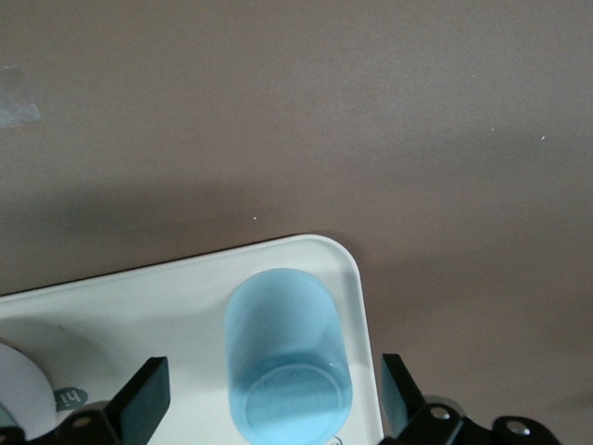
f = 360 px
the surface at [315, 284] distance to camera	23 cm
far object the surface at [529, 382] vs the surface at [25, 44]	The surface at [529, 382]
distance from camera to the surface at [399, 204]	24 cm
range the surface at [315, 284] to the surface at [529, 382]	20 cm
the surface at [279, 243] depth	23 cm
